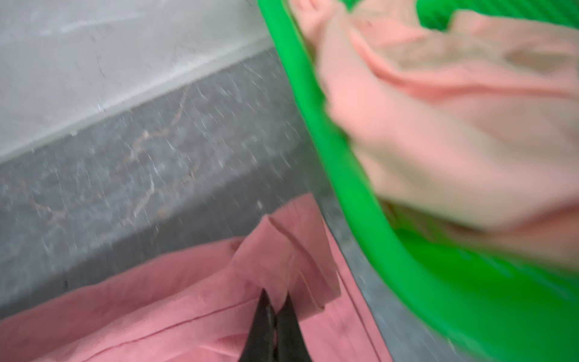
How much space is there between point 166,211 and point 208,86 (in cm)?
14.0

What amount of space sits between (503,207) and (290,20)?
0.445 ft

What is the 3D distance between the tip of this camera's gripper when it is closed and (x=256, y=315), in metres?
0.020

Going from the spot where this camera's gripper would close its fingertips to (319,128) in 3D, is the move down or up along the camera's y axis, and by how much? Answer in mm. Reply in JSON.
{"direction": "up", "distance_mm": 74}

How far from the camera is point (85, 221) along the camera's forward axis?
22.8 cm

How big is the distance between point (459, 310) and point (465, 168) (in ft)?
0.164

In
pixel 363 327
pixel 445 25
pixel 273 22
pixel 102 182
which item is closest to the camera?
pixel 273 22

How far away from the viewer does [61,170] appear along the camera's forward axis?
251 mm

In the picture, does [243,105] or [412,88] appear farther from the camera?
[243,105]

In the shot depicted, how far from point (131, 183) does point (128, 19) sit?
0.156 m

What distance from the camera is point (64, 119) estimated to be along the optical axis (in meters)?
0.270

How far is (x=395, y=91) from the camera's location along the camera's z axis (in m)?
0.074

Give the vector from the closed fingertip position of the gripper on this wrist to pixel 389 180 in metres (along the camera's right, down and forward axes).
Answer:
(0.052, -0.051, -0.002)

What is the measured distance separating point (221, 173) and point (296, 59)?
134 millimetres

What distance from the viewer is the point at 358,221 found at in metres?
0.087

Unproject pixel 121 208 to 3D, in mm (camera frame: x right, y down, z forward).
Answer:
(-171, 28, 223)

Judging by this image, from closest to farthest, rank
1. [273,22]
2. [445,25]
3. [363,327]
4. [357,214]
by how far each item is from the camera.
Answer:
[357,214] < [273,22] < [363,327] < [445,25]

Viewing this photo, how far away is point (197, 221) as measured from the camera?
203mm

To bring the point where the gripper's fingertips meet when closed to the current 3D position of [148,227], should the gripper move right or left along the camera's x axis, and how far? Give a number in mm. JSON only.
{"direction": "left", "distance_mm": 133}

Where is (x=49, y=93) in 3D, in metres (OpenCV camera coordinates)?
(-0.270, -0.099, 0.240)

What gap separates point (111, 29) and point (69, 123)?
0.147 meters

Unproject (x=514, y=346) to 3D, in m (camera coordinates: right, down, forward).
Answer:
(0.081, 0.053, 0.069)

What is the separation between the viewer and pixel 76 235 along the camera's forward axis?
0.226 m

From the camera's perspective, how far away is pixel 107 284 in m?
0.194

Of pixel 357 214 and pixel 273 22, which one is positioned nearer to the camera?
pixel 357 214

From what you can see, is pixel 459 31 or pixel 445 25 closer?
pixel 459 31

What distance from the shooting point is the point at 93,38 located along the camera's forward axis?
8.14 inches
